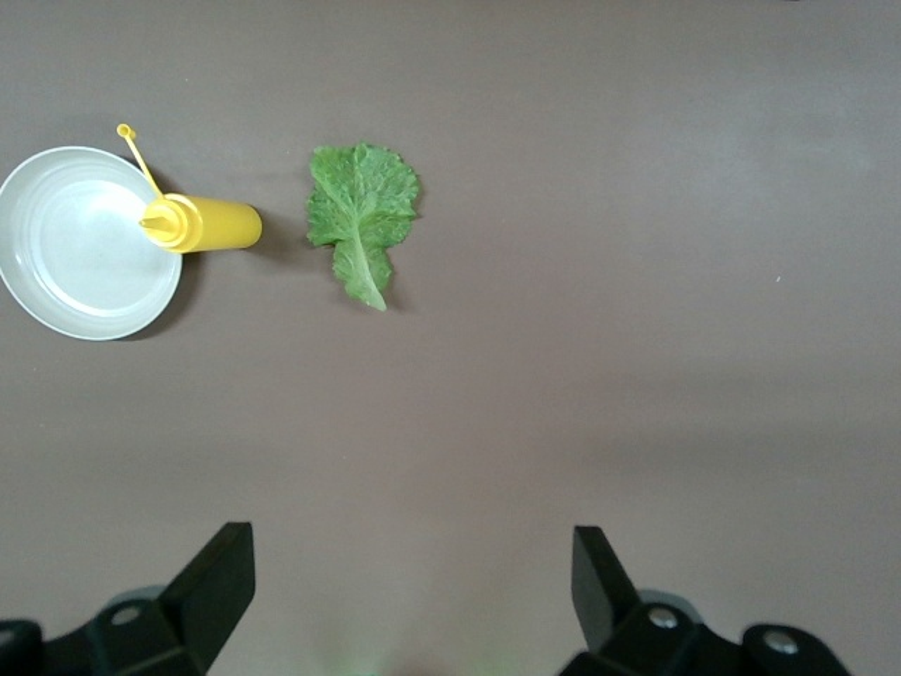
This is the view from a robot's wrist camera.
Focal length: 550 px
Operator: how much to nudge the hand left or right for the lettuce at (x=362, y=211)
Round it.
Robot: Left 8 centimeters
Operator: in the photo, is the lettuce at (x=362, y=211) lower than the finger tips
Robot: No
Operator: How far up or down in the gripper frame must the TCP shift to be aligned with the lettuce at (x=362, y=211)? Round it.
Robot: Up 14 centimeters
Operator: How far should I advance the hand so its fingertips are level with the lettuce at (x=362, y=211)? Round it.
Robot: 41 centimeters
